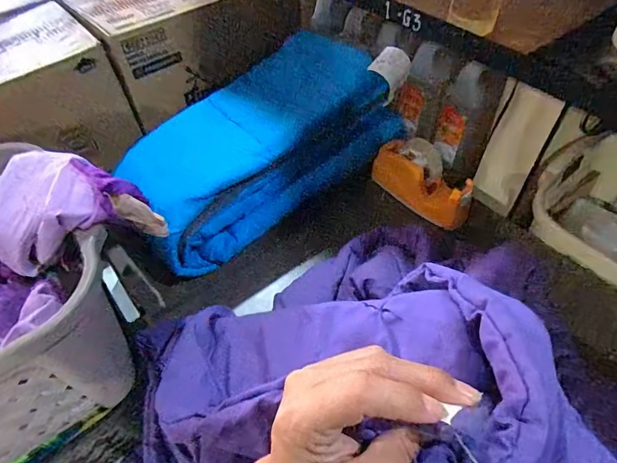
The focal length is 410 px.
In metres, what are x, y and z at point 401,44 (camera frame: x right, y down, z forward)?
(0.226, -0.456, 1.016)

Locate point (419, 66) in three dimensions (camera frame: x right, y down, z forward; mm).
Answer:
(269, -399, 1012)

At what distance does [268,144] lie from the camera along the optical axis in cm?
67.7

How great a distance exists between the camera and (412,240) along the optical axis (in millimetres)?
603

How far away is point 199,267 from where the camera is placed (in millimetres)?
694

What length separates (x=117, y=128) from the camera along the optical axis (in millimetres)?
788

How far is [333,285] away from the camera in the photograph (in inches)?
22.84

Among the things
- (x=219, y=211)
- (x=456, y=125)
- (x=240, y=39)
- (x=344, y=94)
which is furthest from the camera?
(x=456, y=125)

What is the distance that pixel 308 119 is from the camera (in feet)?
2.298

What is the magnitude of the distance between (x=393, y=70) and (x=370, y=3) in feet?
0.455

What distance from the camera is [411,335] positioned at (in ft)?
1.243

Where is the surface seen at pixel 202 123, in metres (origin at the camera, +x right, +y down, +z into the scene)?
(-0.185, -0.188, 0.727)

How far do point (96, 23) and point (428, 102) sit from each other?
2.433 feet

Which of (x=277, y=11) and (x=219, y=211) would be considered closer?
(x=219, y=211)

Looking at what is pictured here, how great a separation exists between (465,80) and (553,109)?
0.264m

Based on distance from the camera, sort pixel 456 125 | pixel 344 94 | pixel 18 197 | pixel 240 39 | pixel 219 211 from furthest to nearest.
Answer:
pixel 456 125 > pixel 240 39 > pixel 344 94 > pixel 219 211 > pixel 18 197

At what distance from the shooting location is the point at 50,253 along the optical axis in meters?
0.489

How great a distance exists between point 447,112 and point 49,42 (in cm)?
83.3

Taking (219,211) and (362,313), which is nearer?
(362,313)

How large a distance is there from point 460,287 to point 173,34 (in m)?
0.657

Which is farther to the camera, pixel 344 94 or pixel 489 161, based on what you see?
pixel 489 161

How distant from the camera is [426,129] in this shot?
1.077 meters

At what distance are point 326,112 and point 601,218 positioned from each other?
1.947 feet
